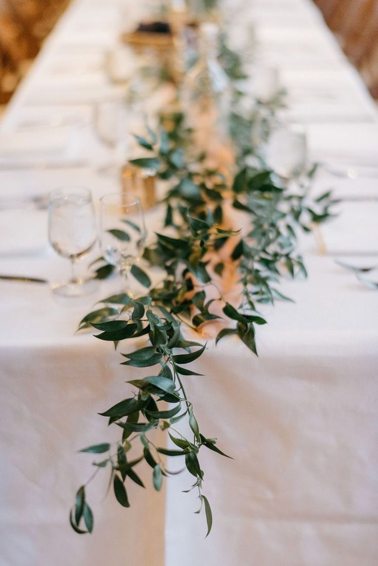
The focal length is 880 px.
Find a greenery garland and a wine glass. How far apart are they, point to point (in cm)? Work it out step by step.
Greenery garland: at (188, 294), depth ≈ 131.4 cm
Wine glass: at (72, 234), depth ≈ 133.7 cm
Offset across the image ≈ 19.8 cm
Depth offset = 133.7 - 131.4 = 2.3 cm
Straight-line distance = √(offset across the image² + depth offset²) = √(19.8² + 2.3²) = 19.9 cm
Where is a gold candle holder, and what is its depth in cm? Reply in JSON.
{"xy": [139, 184], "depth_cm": 166.9}
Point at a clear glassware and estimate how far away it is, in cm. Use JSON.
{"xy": [207, 94], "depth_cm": 213.8}
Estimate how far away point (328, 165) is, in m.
1.869
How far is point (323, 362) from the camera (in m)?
1.247
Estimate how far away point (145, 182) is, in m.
1.667
